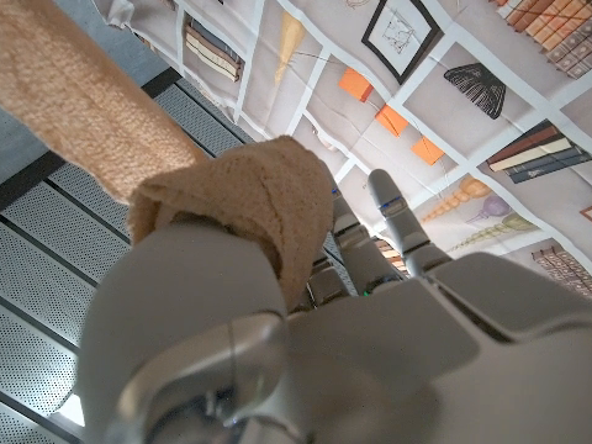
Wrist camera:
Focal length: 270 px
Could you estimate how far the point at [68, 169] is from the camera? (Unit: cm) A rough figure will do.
Approx. 119 cm

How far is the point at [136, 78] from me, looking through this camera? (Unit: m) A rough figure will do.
Approx. 1.40 m

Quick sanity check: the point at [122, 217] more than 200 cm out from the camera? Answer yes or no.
No

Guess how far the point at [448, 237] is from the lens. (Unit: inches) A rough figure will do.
Approx. 27 in

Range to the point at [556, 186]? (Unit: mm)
Approx. 489 mm

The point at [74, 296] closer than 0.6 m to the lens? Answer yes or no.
No

